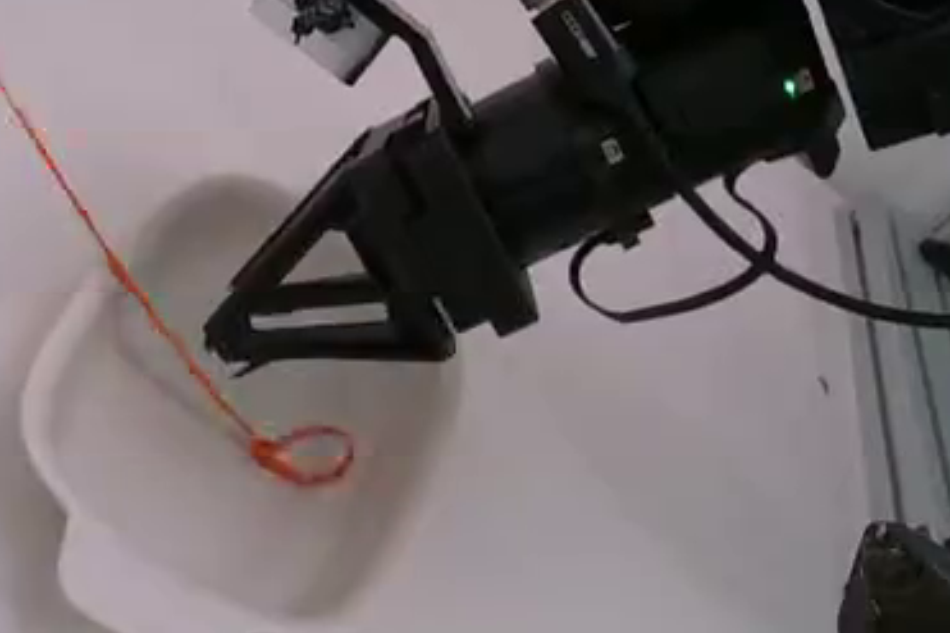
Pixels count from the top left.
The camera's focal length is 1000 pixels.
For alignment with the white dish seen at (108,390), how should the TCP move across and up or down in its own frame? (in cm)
The gripper should go 9.3 cm to the left and 15.1 cm down.

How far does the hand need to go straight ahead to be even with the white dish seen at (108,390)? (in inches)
It's 9.4 in.

